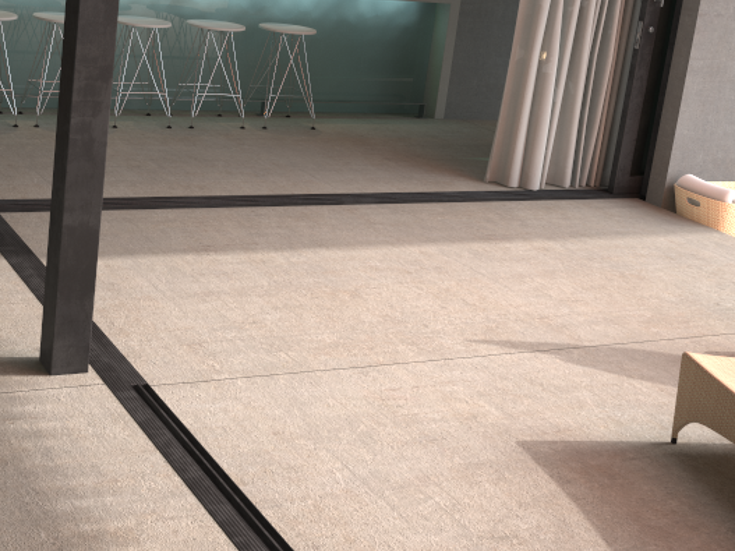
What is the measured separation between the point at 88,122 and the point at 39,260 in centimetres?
134

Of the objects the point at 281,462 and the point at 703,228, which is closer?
the point at 281,462

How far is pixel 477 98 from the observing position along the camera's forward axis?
8.91m

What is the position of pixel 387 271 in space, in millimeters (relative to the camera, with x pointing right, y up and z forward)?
(80, 20, 5292)

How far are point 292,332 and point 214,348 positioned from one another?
35cm

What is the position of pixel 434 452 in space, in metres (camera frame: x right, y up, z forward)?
(0.19, -0.51, 3.69)

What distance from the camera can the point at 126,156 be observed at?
6523mm

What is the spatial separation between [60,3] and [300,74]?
177 centimetres

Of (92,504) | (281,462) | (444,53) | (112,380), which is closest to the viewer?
(92,504)

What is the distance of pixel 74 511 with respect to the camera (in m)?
3.03

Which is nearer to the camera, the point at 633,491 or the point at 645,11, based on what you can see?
the point at 633,491

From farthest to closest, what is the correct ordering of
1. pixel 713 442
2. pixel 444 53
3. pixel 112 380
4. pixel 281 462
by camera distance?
pixel 444 53, pixel 713 442, pixel 112 380, pixel 281 462

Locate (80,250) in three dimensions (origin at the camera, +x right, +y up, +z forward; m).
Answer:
(-0.86, 0.07, 3.65)

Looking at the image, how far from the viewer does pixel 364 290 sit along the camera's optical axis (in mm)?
5004

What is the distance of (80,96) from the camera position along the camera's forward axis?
349cm

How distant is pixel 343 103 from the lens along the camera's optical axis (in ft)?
28.0

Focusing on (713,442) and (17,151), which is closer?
(713,442)

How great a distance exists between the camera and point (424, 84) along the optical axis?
29.0ft

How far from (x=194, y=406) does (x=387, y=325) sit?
1.11 meters

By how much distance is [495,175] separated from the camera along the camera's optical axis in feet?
23.2

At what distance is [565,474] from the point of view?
3685 mm

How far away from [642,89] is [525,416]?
11.5ft

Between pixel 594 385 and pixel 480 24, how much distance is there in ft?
15.9
